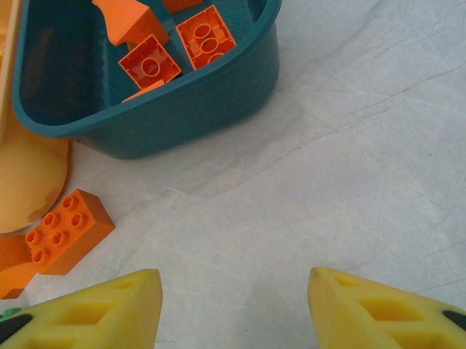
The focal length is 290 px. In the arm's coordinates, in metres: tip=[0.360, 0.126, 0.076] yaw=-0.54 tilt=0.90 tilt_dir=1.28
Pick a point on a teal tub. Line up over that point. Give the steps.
Teal tub: at (182, 102)
Where the gripper would land: (270, 288)
Gap right in the image ≈ -0.030 m
Gap up in the image ≈ 0.088 m
Image right, in the arm's axes = (cos(yaw), sin(yaw)) = (cos(-0.54), sin(-0.54)) = (0.858, -0.514)
Image up, in the arm's axes = (-sin(yaw), cos(yaw)) = (0.514, 0.858)
Move = gap right * image right + gap up * image up = -0.030 * (0.858, -0.514) + 0.088 * (0.514, 0.858) = (0.019, 0.091) m
Target = tip + move = (0.360, 0.126) + (0.019, 0.091) = (0.379, 0.217) m
Distance to move = sqrt(0.019^2 + 0.091^2) = 0.093 m
Lined up before the move (within 0.02 m)? 0.093 >= 0.02, so no
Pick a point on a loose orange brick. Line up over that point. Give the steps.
Loose orange brick: at (63, 229)
Where the gripper would land: (270, 288)
Gap right in the image ≈ -0.127 m
Gap up in the image ≈ 0.036 m
Image right, in the arm's axes = (cos(yaw), sin(yaw)) = (cos(-0.54), sin(-0.54)) = (0.858, -0.514)
Image up, in the arm's axes = (-sin(yaw), cos(yaw)) = (0.514, 0.858)
Move = gap right * image right + gap up * image up = -0.127 * (0.858, -0.514) + 0.036 * (0.514, 0.858) = (-0.090, 0.096) m
Target = tip + move = (0.360, 0.126) + (-0.090, 0.096) = (0.270, 0.222) m
Distance to move = sqrt((-0.090)^2 + 0.096^2) = 0.132 m
Lined up before the move (within 0.02 m)? 0.132 >= 0.02, so no
